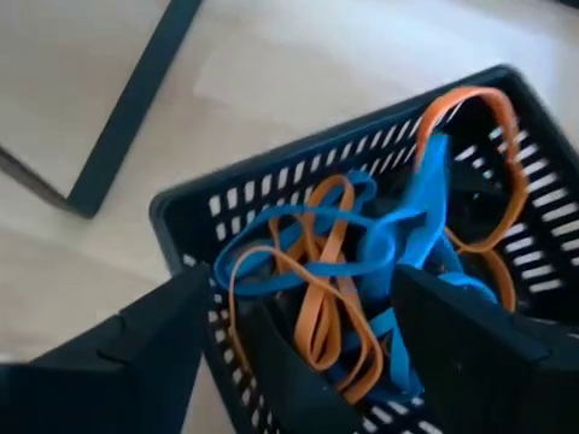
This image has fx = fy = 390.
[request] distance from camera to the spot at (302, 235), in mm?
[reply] ~159 mm
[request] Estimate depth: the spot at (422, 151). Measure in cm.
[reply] ~15.6 cm
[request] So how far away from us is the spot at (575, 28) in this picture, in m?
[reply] ~0.253 m
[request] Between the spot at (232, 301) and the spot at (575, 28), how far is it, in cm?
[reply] ~27.2 cm
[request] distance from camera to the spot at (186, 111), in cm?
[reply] ~19.5 cm
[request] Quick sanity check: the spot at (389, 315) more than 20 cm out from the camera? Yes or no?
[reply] no
